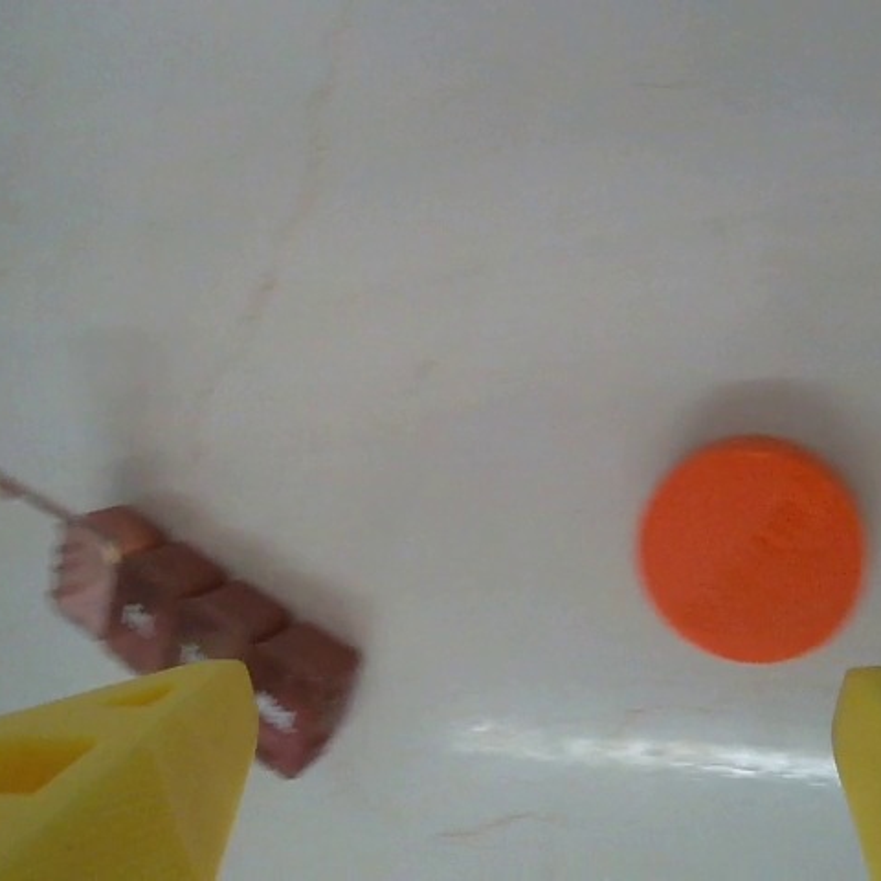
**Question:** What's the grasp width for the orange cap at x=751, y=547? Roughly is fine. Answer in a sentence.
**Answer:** I'd estimate 2 in.

